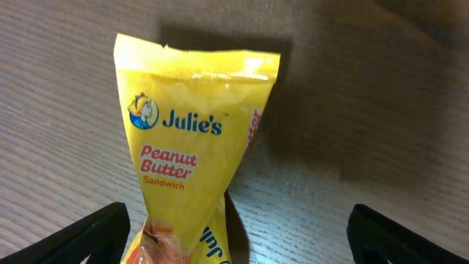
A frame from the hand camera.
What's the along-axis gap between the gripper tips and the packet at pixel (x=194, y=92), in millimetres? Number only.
15
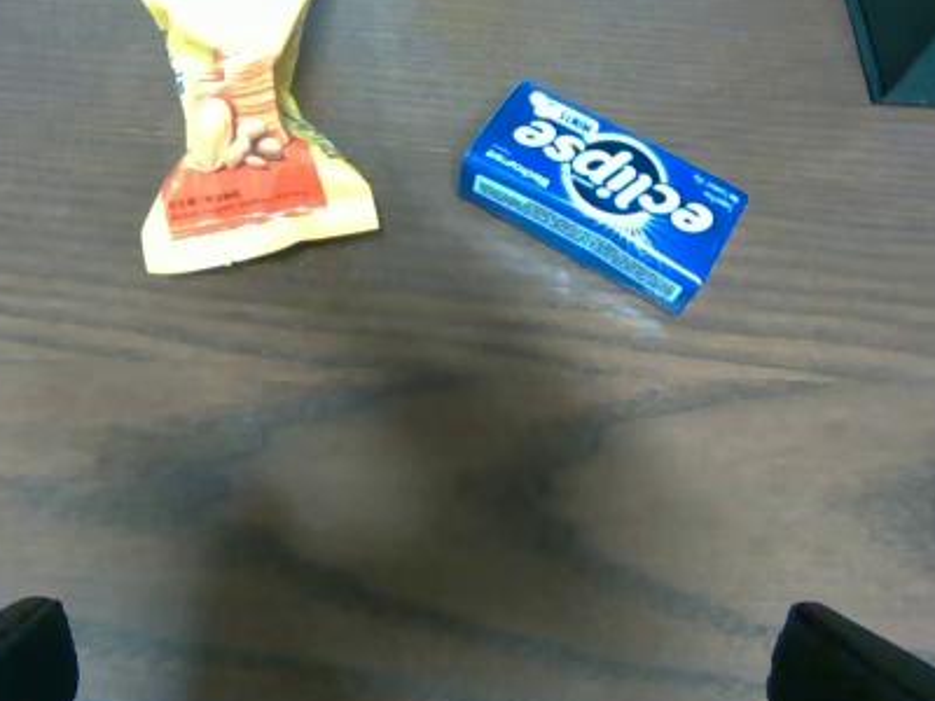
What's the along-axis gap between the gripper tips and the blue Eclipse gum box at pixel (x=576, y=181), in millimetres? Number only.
147
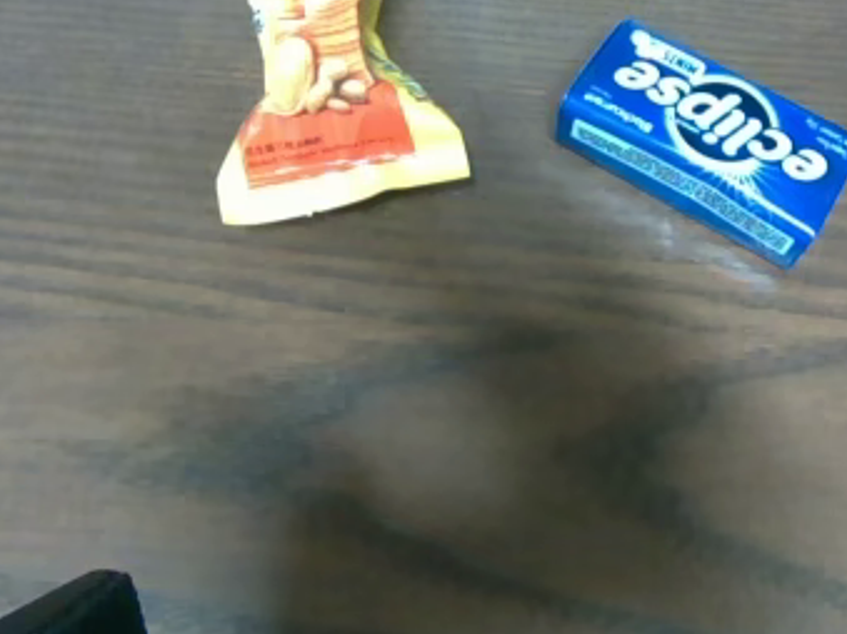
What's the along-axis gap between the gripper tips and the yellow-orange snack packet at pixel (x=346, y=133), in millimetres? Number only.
141
